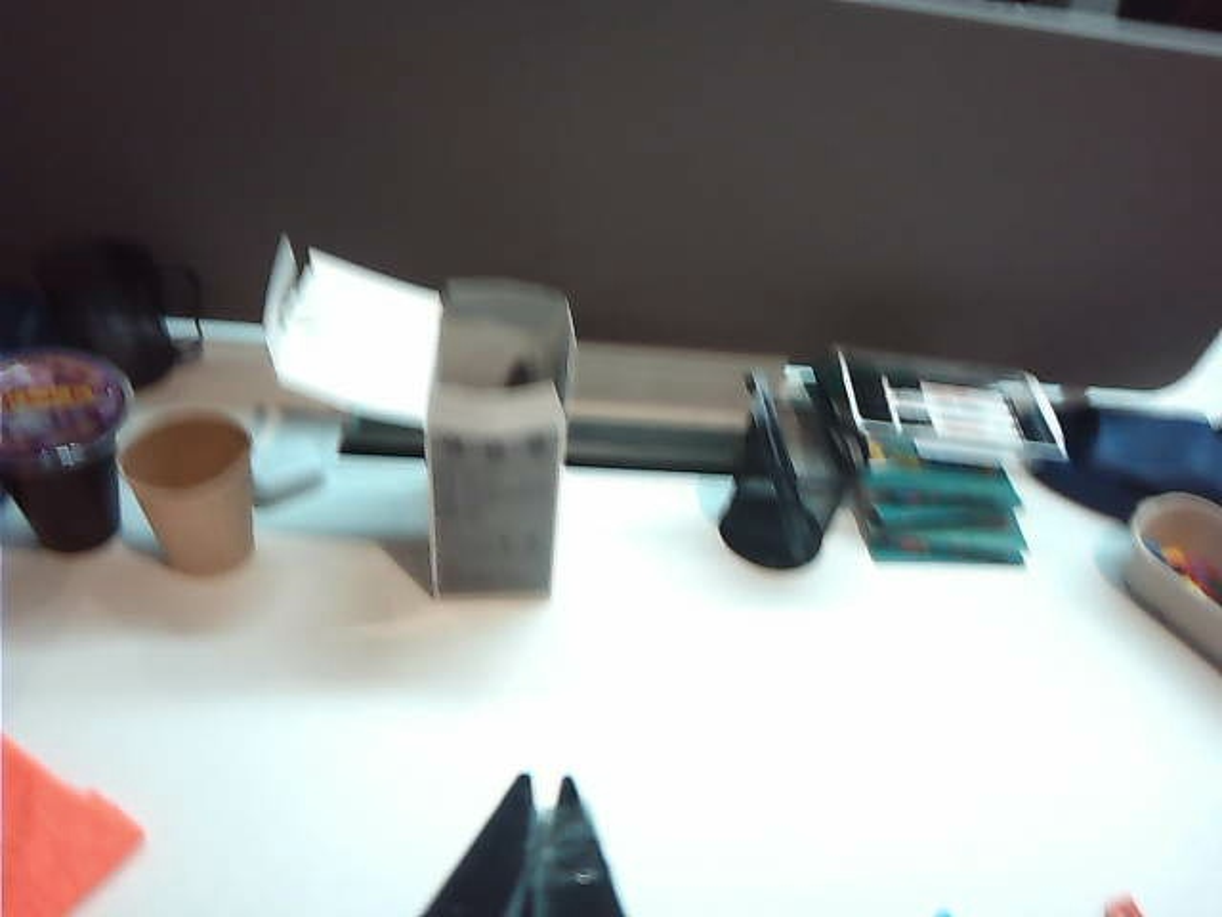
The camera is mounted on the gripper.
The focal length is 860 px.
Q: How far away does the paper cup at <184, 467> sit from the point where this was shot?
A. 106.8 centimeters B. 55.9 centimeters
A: B.
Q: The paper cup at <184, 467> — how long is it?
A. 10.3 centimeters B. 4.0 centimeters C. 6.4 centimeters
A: A.
